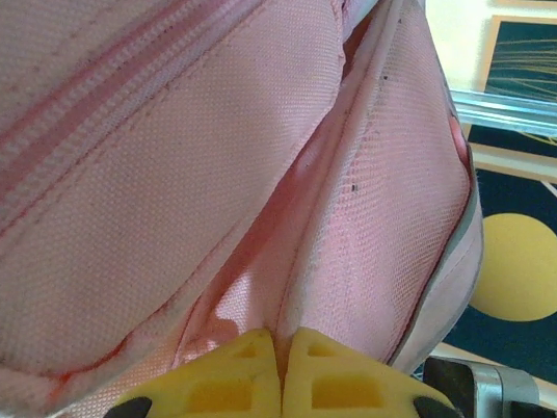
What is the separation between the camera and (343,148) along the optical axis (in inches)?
4.27

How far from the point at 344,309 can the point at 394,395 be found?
4.7 cm

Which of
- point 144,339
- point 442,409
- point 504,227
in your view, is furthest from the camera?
point 504,227

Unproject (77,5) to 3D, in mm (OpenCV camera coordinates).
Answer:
(-33, -33, 65)

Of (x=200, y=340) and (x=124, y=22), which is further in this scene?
(x=200, y=340)

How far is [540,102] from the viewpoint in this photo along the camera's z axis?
0.679 metres

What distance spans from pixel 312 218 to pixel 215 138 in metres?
0.031

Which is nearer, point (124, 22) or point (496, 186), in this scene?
point (124, 22)

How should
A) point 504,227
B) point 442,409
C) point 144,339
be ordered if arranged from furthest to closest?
point 504,227
point 144,339
point 442,409

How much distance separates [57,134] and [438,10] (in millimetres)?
582

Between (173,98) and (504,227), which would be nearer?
(173,98)

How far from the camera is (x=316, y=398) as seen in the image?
0.072m

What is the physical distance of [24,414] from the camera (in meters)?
0.066

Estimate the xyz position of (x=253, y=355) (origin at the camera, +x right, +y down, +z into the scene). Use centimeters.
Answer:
(-0.5, 2.9, 8.2)

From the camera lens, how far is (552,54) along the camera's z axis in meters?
0.552

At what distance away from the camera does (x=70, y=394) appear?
71mm

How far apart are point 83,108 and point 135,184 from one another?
0.016m

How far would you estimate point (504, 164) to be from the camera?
0.719 metres

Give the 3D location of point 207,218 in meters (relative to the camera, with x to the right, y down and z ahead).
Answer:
(-0.016, 0.002, 0.089)

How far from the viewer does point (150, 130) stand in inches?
3.01

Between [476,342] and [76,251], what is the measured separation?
0.753 meters

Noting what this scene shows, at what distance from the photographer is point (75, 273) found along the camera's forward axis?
7.1 centimetres

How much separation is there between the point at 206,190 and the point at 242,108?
2.0 cm
